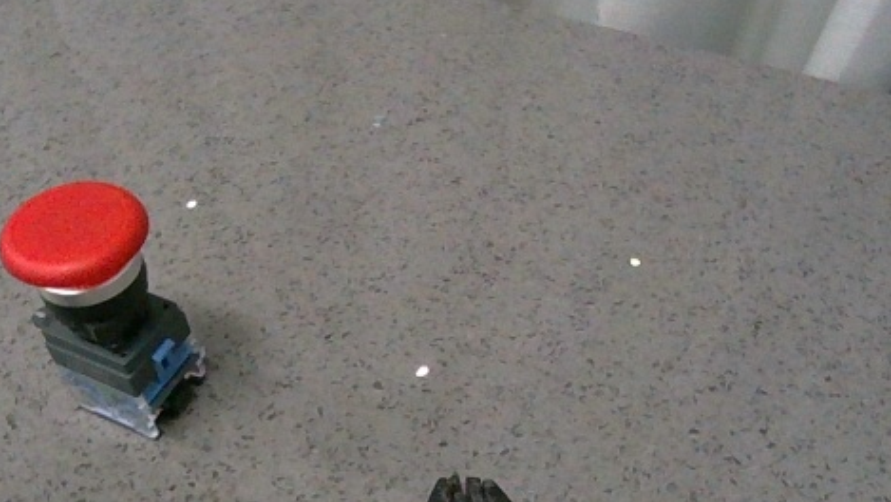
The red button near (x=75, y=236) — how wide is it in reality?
approximately 3.6 centimeters
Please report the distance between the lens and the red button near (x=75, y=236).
approximately 19.5 centimeters
